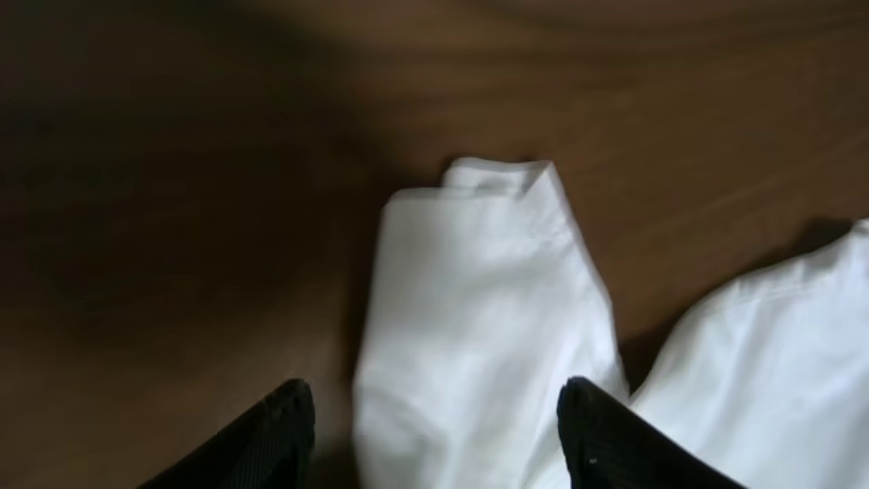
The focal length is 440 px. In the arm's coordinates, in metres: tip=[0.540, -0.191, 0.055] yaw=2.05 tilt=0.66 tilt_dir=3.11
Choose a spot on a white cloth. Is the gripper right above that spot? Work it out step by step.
White cloth: at (490, 326)
Spot straight below the gripper: (374, 361)
Error right in the image ≈ 0.043 m
Error up in the image ≈ 0.011 m
Image right, in the arm's axes = (cos(yaw), sin(yaw)) = (cos(2.05), sin(2.05)) = (-0.461, 0.887)
Image up, in the arm's axes = (-sin(yaw), cos(yaw)) = (-0.887, -0.461)
Move = error right * image right + error up * image up = 0.043 * (-0.461, 0.887) + 0.011 * (-0.887, -0.461) = (-0.030, 0.033) m
Target = tip + move = (0.540, -0.191) + (-0.030, 0.033) = (0.510, -0.158) m
Length of the move = sqrt((-0.030)^2 + 0.033^2) = 0.045 m
Lined up (within 0.02 m)? 0.045 >= 0.02, so no
